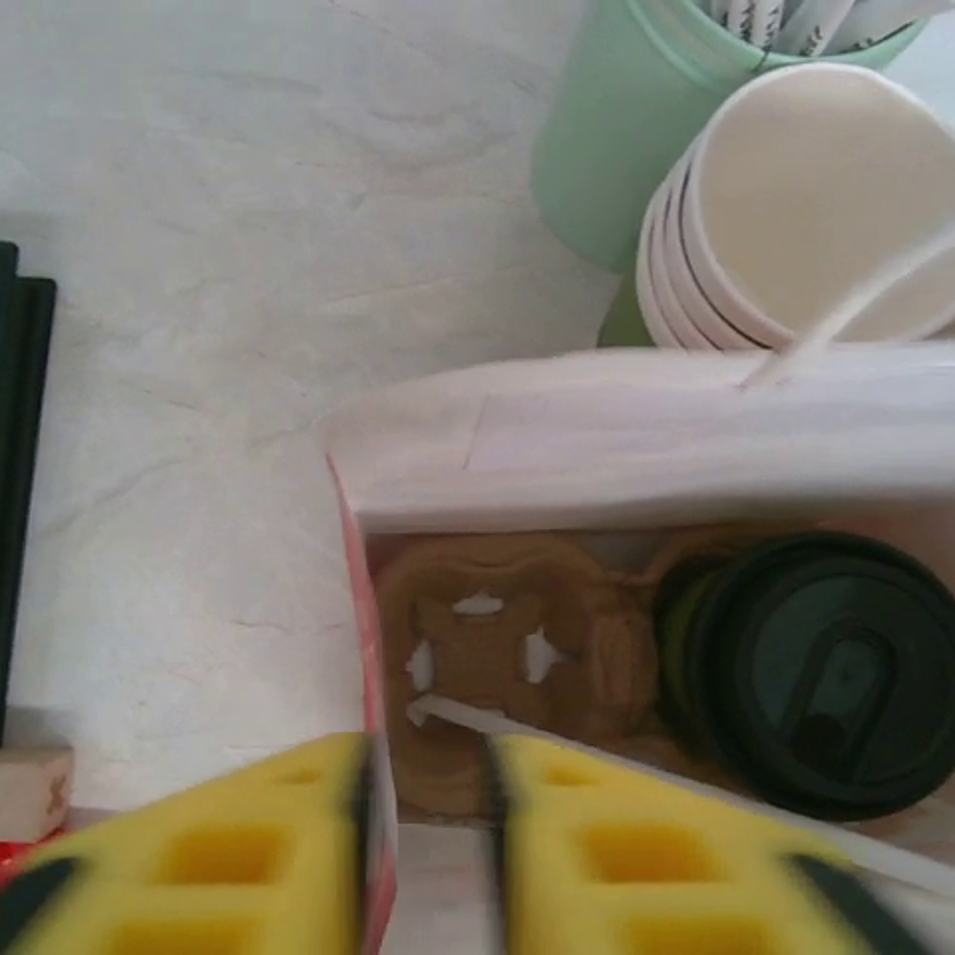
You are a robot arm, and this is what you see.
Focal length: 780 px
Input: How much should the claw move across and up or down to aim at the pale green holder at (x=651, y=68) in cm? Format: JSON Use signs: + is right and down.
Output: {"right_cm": 7.4, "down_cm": -8.2}
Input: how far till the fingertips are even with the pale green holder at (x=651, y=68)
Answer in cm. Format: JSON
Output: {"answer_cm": 22.1}
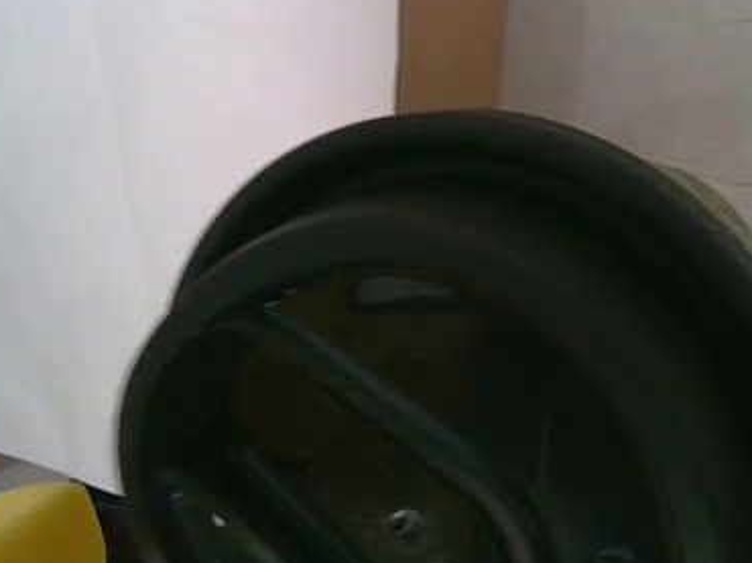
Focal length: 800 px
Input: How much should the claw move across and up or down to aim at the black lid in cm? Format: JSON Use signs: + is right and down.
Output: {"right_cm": -0.2, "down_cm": -2.0}
